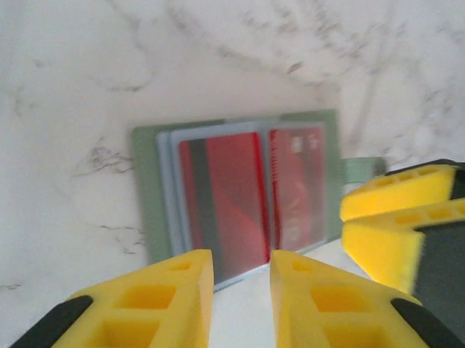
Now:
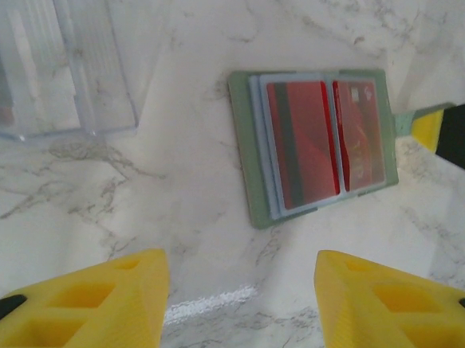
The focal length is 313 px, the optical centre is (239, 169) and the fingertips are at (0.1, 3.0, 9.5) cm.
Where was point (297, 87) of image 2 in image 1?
[221, 143]
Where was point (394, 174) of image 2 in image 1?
[337, 228]
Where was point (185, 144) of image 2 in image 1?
[49, 238]
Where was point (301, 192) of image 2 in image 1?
[221, 266]
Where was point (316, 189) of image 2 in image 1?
[239, 260]
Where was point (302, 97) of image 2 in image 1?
[227, 154]
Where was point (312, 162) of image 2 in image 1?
[236, 230]
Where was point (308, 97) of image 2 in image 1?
[234, 153]
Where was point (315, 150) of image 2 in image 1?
[241, 217]
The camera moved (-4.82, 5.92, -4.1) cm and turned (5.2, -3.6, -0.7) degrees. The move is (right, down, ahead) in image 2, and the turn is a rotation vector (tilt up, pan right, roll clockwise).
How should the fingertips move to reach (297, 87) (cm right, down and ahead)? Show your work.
In image 1: (221, 143)
Lens distortion: small
Corrected for the turn = (221, 143) rotated by (-5.2, 3.6, 0.7) degrees = (241, 171)
Shift in y = 171 - 87 = 84 px
Pixels from centre = 171 - 169 = 2 px
Depth = (focal length * move down - pixels from centre * move ahead) / shift = (313 * 5.92 - 2 * (-4.1)) / 84 = (1852.96 - (-8.2)) / 84 = 1861.16 / 84 = 22.2 cm
Right of the camera = (x - centre x) * depth / focal length = (297 - 239) * 22.2 / 313 = 4.1 cm
Down from the camera = (y - centre y) * depth / focal length = (87 - 169) * 22.2 / 313 = -5.8 cm
From the fingertips = (right, down, depth) - fingertips = (4.1, -5.8, 22.2) - (0.1, 3.0, 9.5) = (4.0, -8.8, 12.7) cm
Between the fingers? no
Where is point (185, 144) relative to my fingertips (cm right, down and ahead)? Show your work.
In image 1: (49, 238)
Lens distortion: small
Corrected for the turn = (49, 238) rotated by (-5.2, 3.6, 0.7) degrees = (70, 263)
Shift in y = 263 - 144 = 119 px
Pixels from centre = 263 - 169 = 94 px
Depth = (focal length * move down - pixels from centre * move ahead) / shift = (313 * 5.92 - 94 * (-4.1)) / 119 = (1852.96 - (-385.4)) / 119 = 2238.36 / 119 = 18.8 cm
Right of the camera = (x - centre x) * depth / focal length = (185 - 239) * 18.8 / 313 = -3.2 cm
Down from the camera = (y - centre y) * depth / focal length = (144 - 169) * 18.8 / 313 = -1.5 cm
From the fingertips = (right, down, depth) - fingertips = (-3.2, -1.5, 18.8) - (0.1, 3.0, 9.5) = (-3.3, -4.5, 9.3) cm
Between the fingers? no
